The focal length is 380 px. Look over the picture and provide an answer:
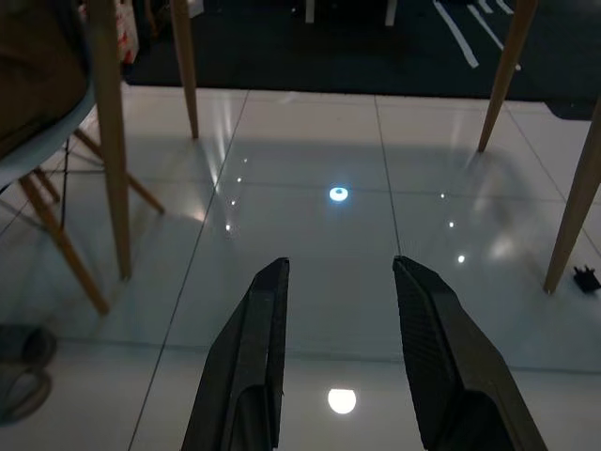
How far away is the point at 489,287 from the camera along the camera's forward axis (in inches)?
36.21

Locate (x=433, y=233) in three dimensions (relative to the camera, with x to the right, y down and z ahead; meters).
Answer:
(0.365, 0.037, 1.042)

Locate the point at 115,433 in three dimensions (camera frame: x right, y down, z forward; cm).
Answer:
(-34.1, 39.7, 70.3)

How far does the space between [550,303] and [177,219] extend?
0.977m

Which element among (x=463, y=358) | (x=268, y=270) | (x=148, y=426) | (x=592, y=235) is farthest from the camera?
(x=592, y=235)

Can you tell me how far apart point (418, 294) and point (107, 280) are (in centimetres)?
98.6

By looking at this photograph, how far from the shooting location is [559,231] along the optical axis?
0.838 m

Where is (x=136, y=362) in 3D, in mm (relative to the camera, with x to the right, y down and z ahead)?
(-341, 297, 792)

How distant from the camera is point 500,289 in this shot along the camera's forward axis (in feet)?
2.999

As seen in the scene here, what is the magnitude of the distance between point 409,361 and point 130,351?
853 mm

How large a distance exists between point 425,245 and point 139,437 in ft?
2.552

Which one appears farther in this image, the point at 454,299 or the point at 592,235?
the point at 592,235

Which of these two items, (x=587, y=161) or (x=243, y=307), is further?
(x=587, y=161)

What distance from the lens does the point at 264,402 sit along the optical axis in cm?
6.8

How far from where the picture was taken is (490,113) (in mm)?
1161

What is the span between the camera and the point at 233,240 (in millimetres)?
1023

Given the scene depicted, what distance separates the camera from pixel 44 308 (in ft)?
2.865

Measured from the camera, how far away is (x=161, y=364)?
788 mm

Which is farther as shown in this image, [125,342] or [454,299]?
[125,342]

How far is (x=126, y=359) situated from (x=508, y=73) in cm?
118.1

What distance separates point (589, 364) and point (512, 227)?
1.264 feet

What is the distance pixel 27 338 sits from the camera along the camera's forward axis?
0.810m

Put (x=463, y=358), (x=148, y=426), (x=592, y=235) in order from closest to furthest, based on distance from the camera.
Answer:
1. (x=463, y=358)
2. (x=148, y=426)
3. (x=592, y=235)
